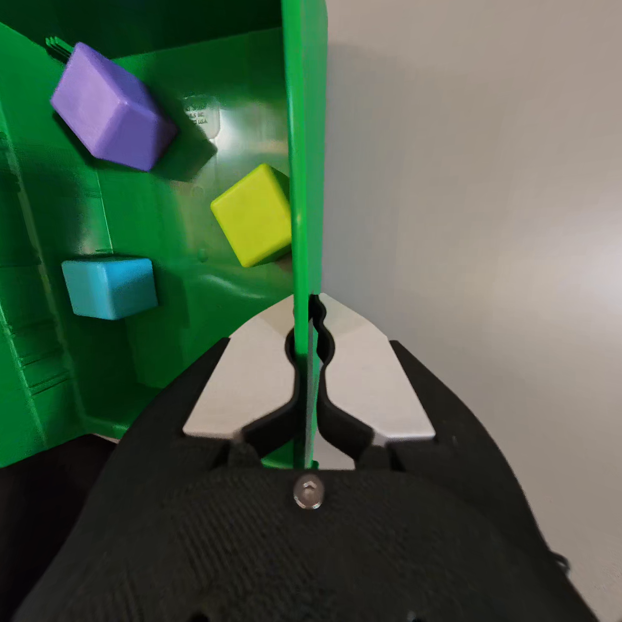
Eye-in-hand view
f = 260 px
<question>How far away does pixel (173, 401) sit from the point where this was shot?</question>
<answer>7.2 cm, roughly.</answer>
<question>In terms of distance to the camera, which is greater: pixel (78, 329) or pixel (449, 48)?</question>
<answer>I'd go with pixel (78, 329).</answer>
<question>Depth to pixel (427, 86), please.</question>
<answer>Roughly 15.4 cm.</answer>
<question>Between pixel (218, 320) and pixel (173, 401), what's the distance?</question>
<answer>~14.4 cm</answer>
